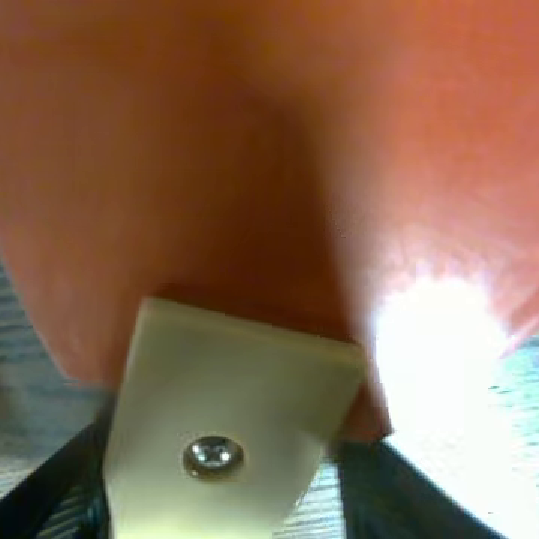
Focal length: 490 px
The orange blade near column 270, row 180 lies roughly 0.053 m from the fingertips.
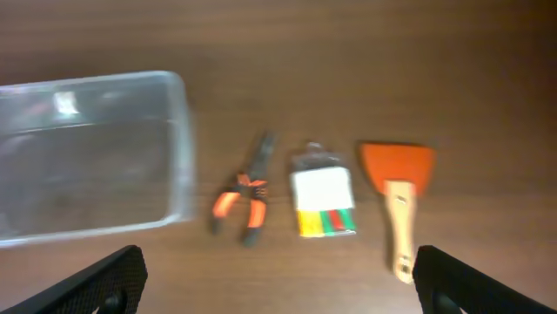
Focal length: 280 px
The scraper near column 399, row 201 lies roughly 0.327 m from the fingertips.
